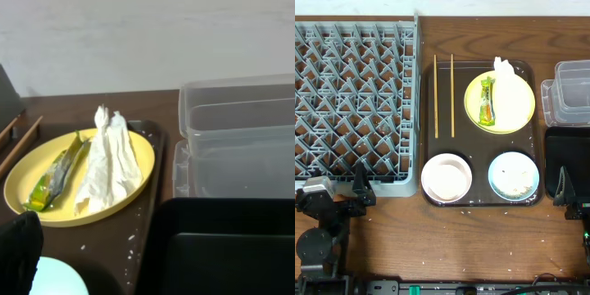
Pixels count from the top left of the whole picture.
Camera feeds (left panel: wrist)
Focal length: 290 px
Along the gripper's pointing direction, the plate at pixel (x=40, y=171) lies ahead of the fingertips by 25.6 centimetres.
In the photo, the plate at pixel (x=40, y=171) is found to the left of the gripper.
